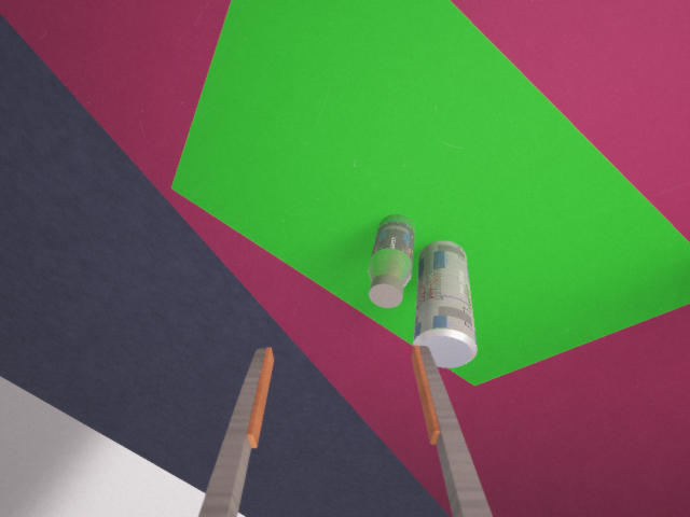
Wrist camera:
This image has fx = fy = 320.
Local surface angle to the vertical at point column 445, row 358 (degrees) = 90
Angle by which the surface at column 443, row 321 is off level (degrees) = 90
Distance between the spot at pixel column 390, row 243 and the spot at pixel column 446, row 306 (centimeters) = 7.8
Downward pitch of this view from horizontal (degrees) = 49
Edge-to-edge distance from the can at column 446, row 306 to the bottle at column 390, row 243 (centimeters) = 1.6
